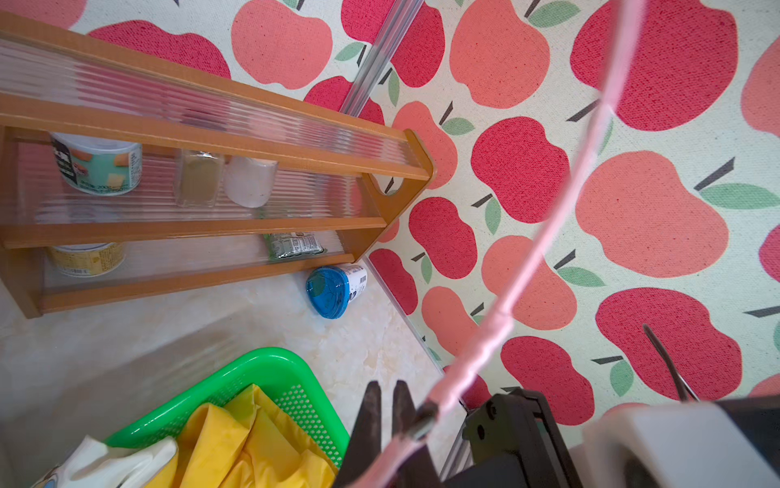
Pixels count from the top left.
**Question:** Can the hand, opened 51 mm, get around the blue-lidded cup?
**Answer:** no

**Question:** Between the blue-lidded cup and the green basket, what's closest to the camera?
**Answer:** the green basket

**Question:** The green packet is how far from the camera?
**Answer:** 545 mm

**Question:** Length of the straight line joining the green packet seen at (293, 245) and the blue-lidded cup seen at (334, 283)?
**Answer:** 113 mm

